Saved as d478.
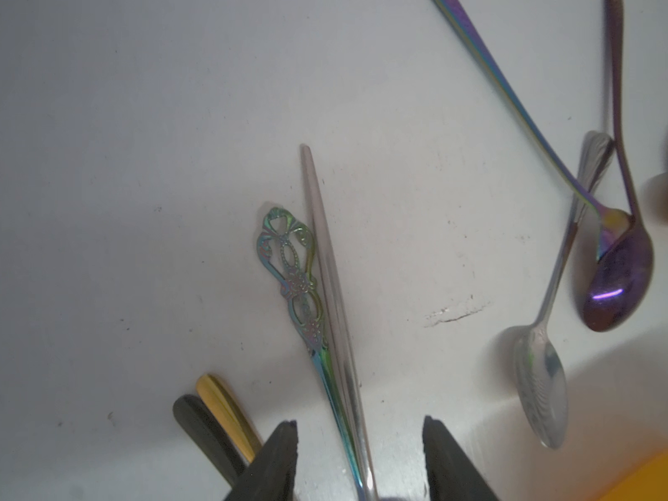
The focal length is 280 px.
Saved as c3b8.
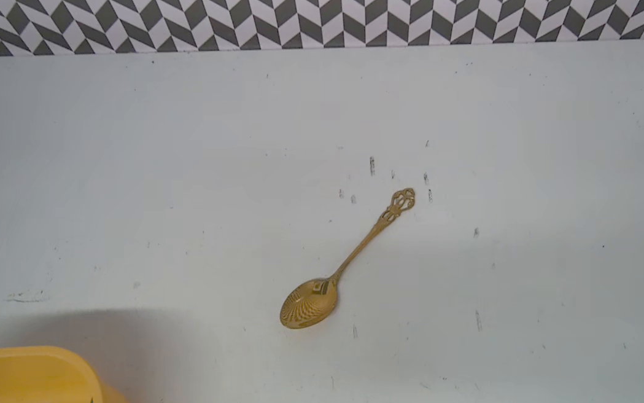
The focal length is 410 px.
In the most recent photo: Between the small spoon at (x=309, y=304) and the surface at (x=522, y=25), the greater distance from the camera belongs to the surface at (x=522, y=25).
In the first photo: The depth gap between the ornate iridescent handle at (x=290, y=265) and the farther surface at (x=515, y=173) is 29mm.
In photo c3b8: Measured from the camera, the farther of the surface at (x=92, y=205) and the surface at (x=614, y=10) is the surface at (x=614, y=10).
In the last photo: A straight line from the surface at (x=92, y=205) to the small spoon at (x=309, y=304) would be 230mm long.
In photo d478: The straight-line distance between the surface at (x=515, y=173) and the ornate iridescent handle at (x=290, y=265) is 143mm.
